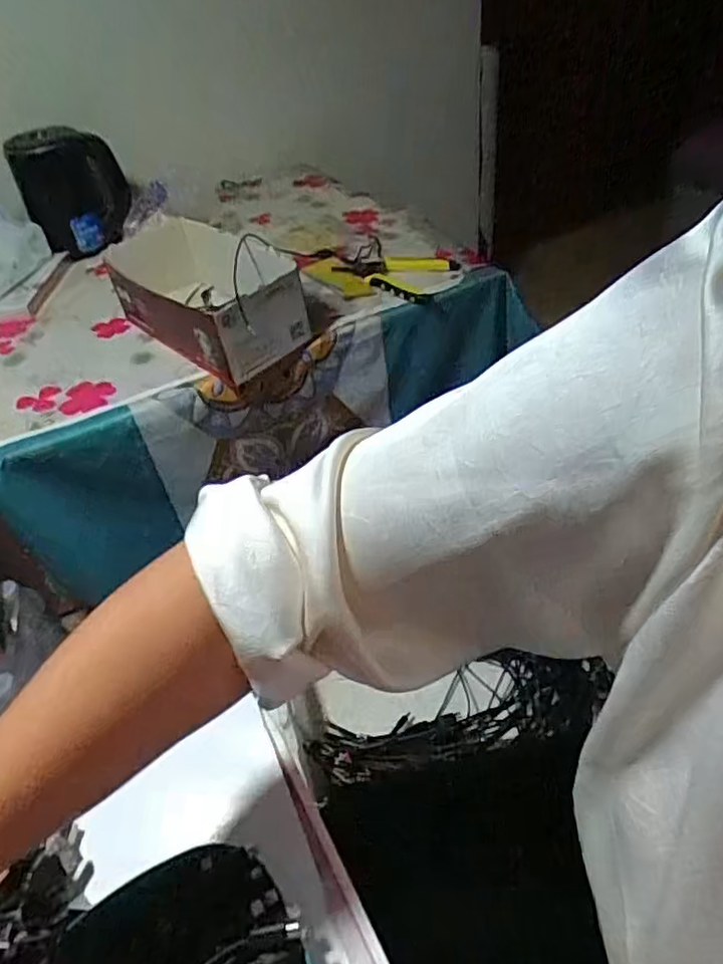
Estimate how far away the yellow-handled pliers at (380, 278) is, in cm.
88.5
